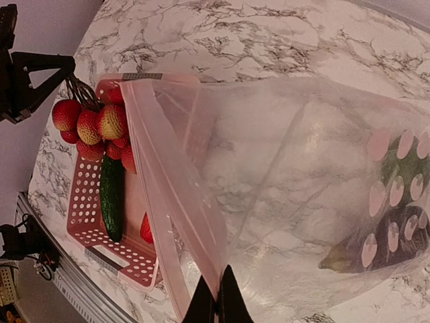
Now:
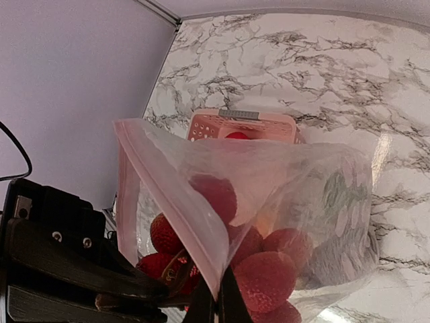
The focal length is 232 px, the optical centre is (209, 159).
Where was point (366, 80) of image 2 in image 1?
[291, 47]
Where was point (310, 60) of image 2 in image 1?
[231, 26]
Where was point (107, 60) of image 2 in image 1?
[27, 29]
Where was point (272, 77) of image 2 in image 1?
[188, 43]
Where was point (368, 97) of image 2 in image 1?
[292, 64]
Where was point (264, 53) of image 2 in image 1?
[184, 19]
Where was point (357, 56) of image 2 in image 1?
[284, 23]
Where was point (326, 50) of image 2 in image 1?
[250, 17]
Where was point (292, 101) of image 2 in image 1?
[206, 68]
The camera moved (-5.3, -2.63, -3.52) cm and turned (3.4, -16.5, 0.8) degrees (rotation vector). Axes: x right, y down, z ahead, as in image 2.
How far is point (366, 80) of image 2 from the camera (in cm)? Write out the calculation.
Match in image 1: (291, 47)
Lens distortion: too large to triangulate
Depth by eye ≈ 31.5 cm
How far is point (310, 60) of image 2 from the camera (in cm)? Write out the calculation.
Match in image 1: (231, 26)
Lens distortion: too large to triangulate
Depth by eye ≈ 38.5 cm
